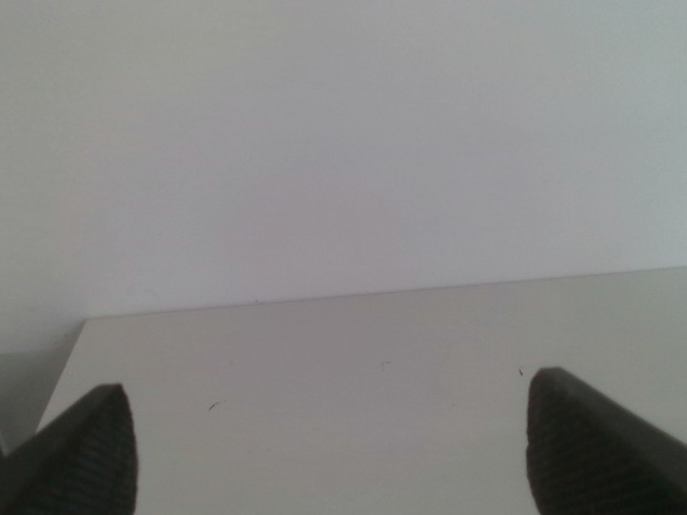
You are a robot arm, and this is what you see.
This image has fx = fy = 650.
<question>What is the distance between the camera and the point at (x=188, y=282)?
1) 42.2 cm
2) 65.5 cm</question>
<answer>2)</answer>
<question>Give the 3D distance separating the point at (x=188, y=282) and the point at (x=681, y=65).
1) 50.4 cm
2) 29.1 cm
3) 87.4 cm</question>
<answer>1)</answer>
<question>distance camera the point at (x=222, y=272)
1) 136.6 cm
2) 31.1 cm
3) 14.9 cm
4) 65.2 cm</question>
<answer>4)</answer>
<question>Give an estimate of the distance between the point at (x=222, y=272) and the point at (x=367, y=140).
1) 19.6 cm
2) 53.3 cm
3) 11.9 cm
4) 32.3 cm</question>
<answer>1)</answer>
<question>What's the range from the camera to the point at (x=367, y=140)?
1) 37.4 cm
2) 60.4 cm</question>
<answer>2)</answer>
<question>Give the depth of the point at (x=681, y=65) relative to the camera.
1) 59.6 cm
2) 115.2 cm
3) 222.6 cm
4) 430.0 cm</question>
<answer>1)</answer>
<question>how far away is the point at (x=613, y=269) from the camera in this shot
1) 150.2 cm
2) 722.6 cm
3) 68.5 cm
4) 329.4 cm</question>
<answer>3)</answer>
